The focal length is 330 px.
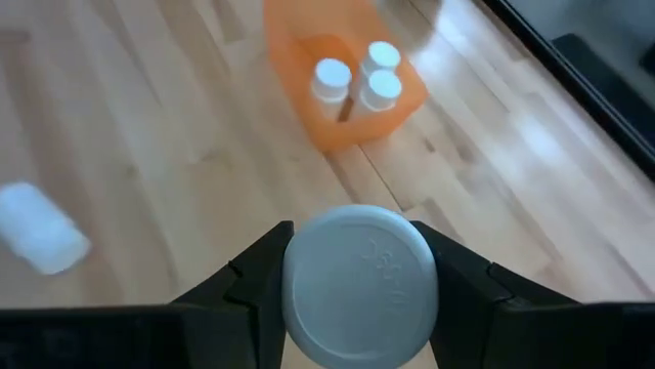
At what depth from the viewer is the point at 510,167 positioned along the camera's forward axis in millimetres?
419

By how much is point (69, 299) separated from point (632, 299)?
0.569 meters

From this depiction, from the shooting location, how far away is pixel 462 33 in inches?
20.12

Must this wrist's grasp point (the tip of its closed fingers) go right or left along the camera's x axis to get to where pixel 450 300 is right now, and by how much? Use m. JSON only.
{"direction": "right", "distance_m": 0.018}

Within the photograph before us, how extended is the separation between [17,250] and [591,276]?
0.550m

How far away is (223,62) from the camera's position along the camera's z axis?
0.397m

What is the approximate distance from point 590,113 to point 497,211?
0.261 m

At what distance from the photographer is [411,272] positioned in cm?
8.0

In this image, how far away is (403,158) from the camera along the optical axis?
391mm

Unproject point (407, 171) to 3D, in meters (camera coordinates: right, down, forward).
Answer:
(0.095, -0.013, 0.385)

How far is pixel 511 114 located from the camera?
45.9 cm

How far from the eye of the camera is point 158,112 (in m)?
0.352

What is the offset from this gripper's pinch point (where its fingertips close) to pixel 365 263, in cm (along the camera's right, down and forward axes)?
(-0.1, 0.1, -2.8)

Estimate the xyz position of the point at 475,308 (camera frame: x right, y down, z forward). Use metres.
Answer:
(0.030, 0.025, 0.065)

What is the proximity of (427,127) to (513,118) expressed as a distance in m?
0.139

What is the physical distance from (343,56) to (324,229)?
40.0cm

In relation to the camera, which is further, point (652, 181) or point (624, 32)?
point (624, 32)

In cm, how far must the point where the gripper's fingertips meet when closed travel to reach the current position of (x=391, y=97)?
25.1

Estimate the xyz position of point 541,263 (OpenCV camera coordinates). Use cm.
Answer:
(24.3, 9.0, 37.0)

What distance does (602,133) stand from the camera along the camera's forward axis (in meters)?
0.481

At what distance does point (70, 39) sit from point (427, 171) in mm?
430

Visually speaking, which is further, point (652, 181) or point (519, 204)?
point (652, 181)

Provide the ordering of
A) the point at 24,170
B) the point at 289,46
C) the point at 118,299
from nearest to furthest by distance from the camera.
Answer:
the point at 118,299, the point at 24,170, the point at 289,46

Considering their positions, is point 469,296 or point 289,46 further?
point 289,46

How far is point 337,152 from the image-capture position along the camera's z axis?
0.377 metres

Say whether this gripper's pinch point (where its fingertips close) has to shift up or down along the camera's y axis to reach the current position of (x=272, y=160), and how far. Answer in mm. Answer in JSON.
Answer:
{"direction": "up", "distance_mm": 43}

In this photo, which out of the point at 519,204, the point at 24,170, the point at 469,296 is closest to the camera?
the point at 469,296
